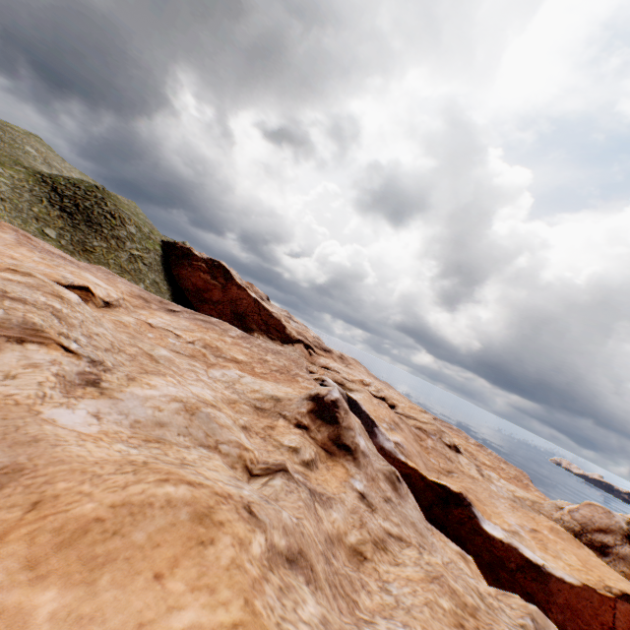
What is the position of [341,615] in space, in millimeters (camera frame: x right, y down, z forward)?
(643, 7417, 7770)

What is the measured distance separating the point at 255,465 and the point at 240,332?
69.5 feet

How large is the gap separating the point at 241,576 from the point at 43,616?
283cm

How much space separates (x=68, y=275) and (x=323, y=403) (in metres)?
20.6

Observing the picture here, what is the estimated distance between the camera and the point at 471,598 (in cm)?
1181

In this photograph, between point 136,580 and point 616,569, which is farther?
point 616,569

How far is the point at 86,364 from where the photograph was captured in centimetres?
1162

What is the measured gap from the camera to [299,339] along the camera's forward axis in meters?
51.6

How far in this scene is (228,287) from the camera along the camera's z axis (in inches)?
1828

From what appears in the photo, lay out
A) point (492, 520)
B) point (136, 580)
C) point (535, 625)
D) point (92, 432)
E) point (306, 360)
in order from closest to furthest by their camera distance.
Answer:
1. point (136, 580)
2. point (92, 432)
3. point (535, 625)
4. point (492, 520)
5. point (306, 360)

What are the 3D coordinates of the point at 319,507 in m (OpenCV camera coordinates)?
(0.17, 7.42, 12.15)

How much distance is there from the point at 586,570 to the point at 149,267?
50.7 meters

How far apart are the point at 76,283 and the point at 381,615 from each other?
24.4 m

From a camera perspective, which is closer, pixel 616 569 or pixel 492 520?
pixel 492 520

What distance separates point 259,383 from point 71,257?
22047 millimetres

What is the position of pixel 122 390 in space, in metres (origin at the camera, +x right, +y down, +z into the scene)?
(-6.97, 2.73, 11.41)

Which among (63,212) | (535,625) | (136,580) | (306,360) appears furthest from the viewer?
(306,360)

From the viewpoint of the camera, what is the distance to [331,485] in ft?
48.9

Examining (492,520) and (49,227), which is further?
(49,227)

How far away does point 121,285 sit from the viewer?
93.7 ft

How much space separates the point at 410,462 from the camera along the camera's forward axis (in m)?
24.5

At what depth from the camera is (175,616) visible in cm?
465

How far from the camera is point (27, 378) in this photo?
9508 millimetres
